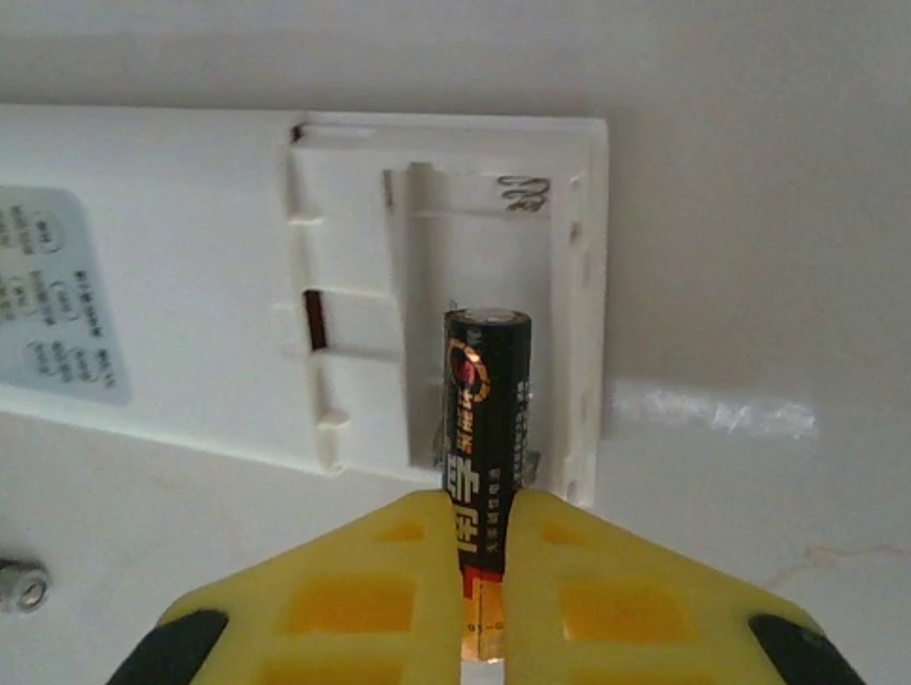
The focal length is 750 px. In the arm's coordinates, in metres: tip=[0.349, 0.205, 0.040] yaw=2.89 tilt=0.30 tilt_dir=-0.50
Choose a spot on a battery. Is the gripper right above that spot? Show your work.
Battery: pixel (486, 398)
Spot straight below the gripper: (510, 475)
Gap right in the picture ≈ -0.001 m
Gap up in the picture ≈ 0.019 m
Picture right, in the arm's axes = (cos(yaw), sin(yaw)) = (cos(2.89), sin(2.89)) = (-0.969, 0.249)
Picture up, in the arm's axes = (-sin(yaw), cos(yaw)) = (-0.249, -0.969)
Move = gap right × picture right + gap up × picture up = -0.001 × (-0.969, 0.249) + 0.019 × (-0.249, -0.969) = (-0.004, -0.019) m
Target = tip + move = (0.349, 0.205) + (-0.004, -0.019) = (0.345, 0.186) m
Length of the move = √((-0.004)² + (-0.019)²) = 0.019 m
Lined up (within 0.02 m)? 0.019 < 0.02, so yes
